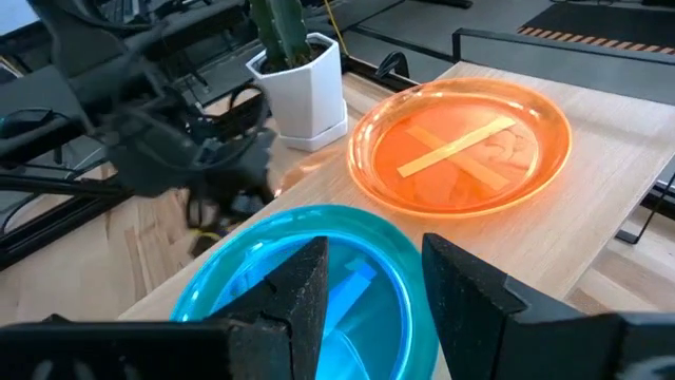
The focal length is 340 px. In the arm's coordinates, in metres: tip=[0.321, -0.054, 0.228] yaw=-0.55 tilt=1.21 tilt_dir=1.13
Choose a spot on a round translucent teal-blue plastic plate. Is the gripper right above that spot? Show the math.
Round translucent teal-blue plastic plate: at (381, 341)
Where the gripper would land: (413, 341)
Offset right in the image ~ -0.016 m
Offset up in the image ~ 0.004 m
Image right, in the arm's axes = (cos(yaw), sin(yaw)) = (cos(-0.55), sin(-0.55)) = (0.853, -0.523)
Image up, in the arm's axes = (-sin(yaw), cos(yaw)) = (0.523, 0.853)
Move = offset right * image right + offset up * image up = -0.016 * (0.853, -0.523) + 0.004 * (0.523, 0.853) = (-0.012, 0.012) m
Target = tip + move = (0.321, -0.054) + (-0.012, 0.012) = (0.309, -0.042) m
Length of the move = sqrt((-0.012)**2 + 0.012**2) = 0.017 m
Lined up (within 0.02 m)? 0.017 < 0.02, so yes
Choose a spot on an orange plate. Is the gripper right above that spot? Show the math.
Orange plate: at (460, 146)
Where the gripper would land: (413, 341)
Offset right in the image ~ 0.055 m
Offset up in the image ~ 0.146 m
Image right, in the arm's axes = (cos(yaw), sin(yaw)) = (cos(-0.55), sin(-0.55)) = (0.853, -0.523)
Image up, in the arm's axes = (-sin(yaw), cos(yaw)) = (0.523, 0.853)
Move = offset right * image right + offset up * image up = 0.055 * (0.853, -0.523) + 0.146 * (0.523, 0.853) = (0.123, 0.096) m
Target = tip + move = (0.321, -0.054) + (0.123, 0.096) = (0.444, 0.042) m
Length of the move = sqrt(0.123**2 + 0.096**2) = 0.156 m
Lined up (within 0.02 m)? 0.156 >= 0.02, so no
